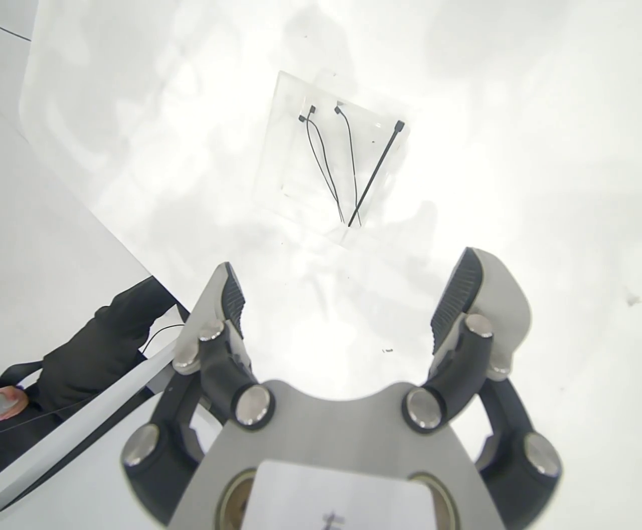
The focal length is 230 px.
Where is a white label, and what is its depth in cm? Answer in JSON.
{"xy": [291, 496], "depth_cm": 4.2}
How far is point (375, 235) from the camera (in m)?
0.21
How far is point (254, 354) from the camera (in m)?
0.31
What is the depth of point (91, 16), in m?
0.20
